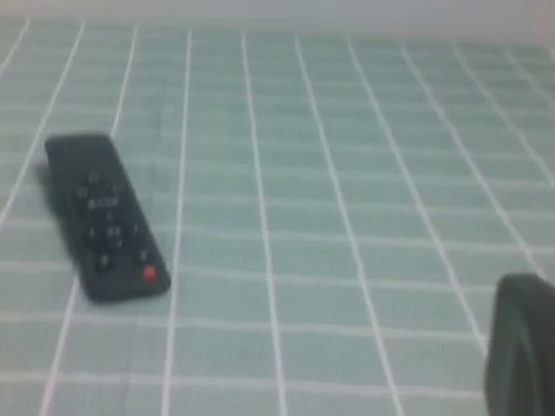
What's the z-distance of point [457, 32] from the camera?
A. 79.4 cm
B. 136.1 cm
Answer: A
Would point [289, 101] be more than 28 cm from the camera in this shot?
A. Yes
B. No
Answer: A
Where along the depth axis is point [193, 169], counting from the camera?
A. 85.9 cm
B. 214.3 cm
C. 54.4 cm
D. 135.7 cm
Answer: C
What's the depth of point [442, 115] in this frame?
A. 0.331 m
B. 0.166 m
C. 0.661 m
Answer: C
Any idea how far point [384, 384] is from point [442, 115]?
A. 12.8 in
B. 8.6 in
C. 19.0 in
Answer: A
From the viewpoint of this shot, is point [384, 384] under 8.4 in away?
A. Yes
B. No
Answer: B
